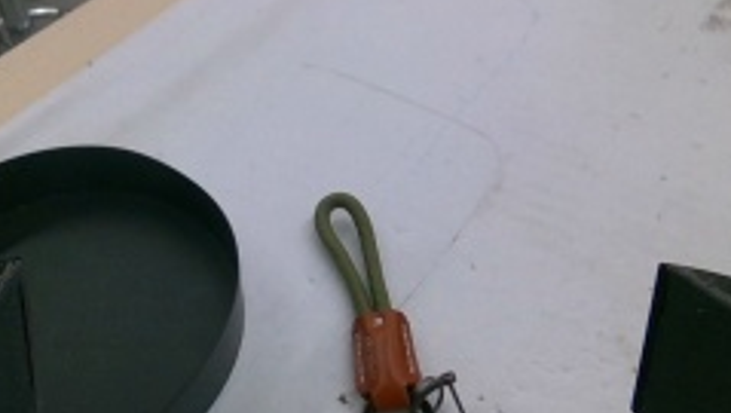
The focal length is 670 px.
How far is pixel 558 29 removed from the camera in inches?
16.69

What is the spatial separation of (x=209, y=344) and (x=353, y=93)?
0.568 ft

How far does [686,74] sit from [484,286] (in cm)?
19.3

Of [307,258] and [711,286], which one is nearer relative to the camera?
[711,286]

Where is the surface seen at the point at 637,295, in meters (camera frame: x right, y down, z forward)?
(0.113, 0.038, 0.296)

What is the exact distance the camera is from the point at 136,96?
36.6 cm

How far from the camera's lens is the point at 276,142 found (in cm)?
34.7

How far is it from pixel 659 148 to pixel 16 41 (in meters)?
1.320

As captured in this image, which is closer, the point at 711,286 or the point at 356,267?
the point at 711,286

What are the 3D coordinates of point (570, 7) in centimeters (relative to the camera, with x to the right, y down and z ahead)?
(12.3, -12.1, 43.9)

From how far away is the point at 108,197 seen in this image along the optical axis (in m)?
0.311

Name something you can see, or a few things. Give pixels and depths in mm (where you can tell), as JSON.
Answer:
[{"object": "keychain", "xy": [383, 359], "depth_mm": 250}, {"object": "tray", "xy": [224, 325]}]

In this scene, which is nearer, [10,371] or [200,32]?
[10,371]

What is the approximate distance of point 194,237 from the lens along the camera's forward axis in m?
0.297

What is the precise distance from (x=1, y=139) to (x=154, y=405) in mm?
189

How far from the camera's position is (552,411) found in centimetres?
25.7

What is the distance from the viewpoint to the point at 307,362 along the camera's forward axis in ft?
0.861

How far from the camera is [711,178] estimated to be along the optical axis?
34.4 centimetres
